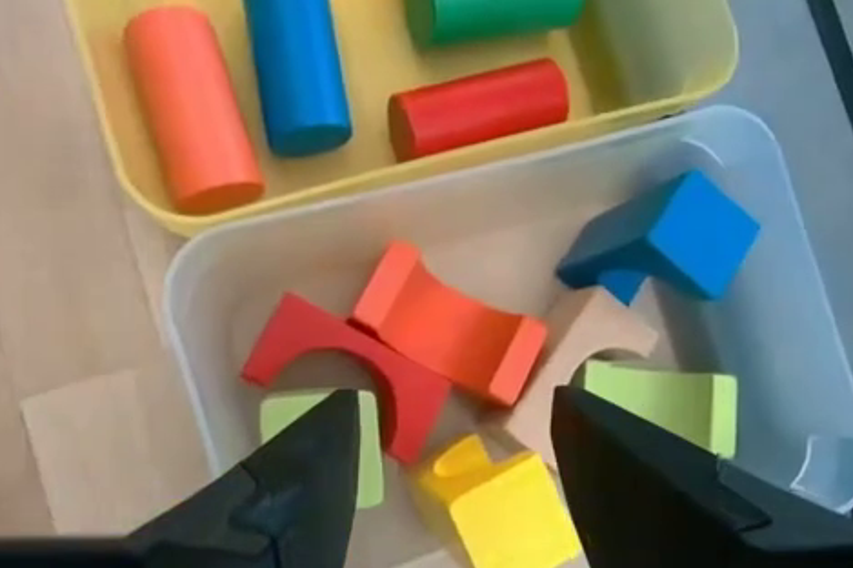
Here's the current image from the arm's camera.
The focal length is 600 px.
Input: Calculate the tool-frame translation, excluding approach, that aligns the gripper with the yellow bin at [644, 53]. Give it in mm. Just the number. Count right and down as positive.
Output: [78, -73]
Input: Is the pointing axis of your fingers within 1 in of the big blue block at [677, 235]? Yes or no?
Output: no
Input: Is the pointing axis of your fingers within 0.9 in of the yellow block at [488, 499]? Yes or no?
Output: no
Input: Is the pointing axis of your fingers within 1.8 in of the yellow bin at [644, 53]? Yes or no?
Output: no
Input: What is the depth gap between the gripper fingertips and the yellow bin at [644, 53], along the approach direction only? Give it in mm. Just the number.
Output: 137
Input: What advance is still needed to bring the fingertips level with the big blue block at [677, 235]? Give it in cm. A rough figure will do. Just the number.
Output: 8
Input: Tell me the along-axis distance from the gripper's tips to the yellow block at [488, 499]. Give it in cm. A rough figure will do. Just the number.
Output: 4
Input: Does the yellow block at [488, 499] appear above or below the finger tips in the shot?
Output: below
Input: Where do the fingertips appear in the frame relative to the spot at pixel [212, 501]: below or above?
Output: above
